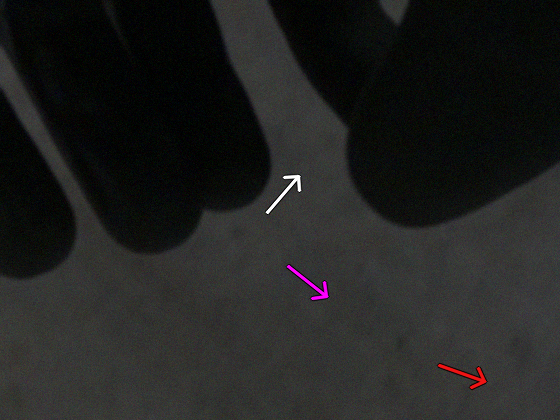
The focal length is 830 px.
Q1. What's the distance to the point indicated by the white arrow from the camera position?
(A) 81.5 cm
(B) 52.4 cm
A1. (A)

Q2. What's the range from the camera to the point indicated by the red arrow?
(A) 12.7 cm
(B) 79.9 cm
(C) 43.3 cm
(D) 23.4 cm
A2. (B)

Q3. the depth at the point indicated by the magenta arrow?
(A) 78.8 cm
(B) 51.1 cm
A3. (A)

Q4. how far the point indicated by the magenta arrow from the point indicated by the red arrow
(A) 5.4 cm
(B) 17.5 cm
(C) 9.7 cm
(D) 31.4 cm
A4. (B)

